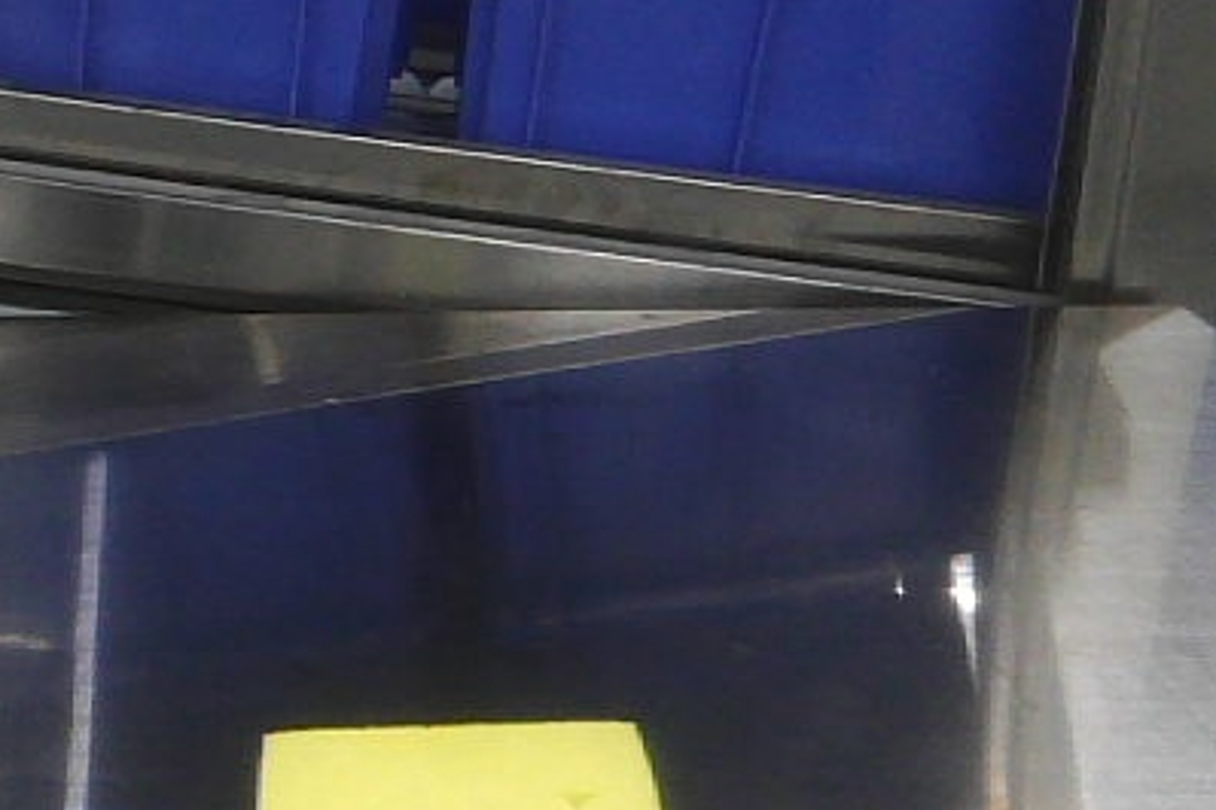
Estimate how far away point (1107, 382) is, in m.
0.67
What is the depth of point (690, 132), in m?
0.71
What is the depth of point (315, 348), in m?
0.68
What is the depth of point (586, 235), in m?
0.69
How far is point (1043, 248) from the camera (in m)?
0.69
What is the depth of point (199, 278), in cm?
66.2
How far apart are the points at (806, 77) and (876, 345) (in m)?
0.14
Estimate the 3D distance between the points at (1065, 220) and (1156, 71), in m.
0.07
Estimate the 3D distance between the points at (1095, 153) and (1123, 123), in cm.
1.6
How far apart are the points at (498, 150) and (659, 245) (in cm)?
9.2
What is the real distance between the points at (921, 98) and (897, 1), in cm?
4.6
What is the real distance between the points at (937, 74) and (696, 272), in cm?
14.5
